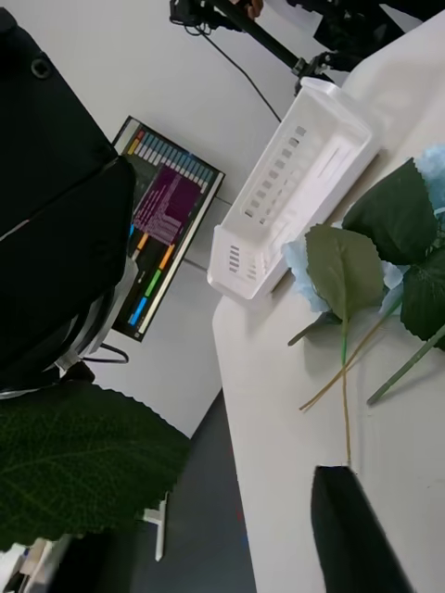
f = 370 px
how far away is the spot at pixel (398, 195) from the camera in this shot
I need it in cm. No need to be exact. Number only. 29
how far away is the spot at pixel (401, 243) from the camera in this shot
I need it in cm. No need to be exact. Number only. 30
how far away is the spot at pixel (425, 344) from the camera in this shot
I need it in cm. No need to be exact. Number only. 28
how far away is the spot at pixel (81, 40) from the camera in this shot
I need it in cm. No need to be exact. Number only. 185
how far away is the spot at pixel (277, 102) from the camera in this shot
I need it in cm. No need to be exact. Number only. 203
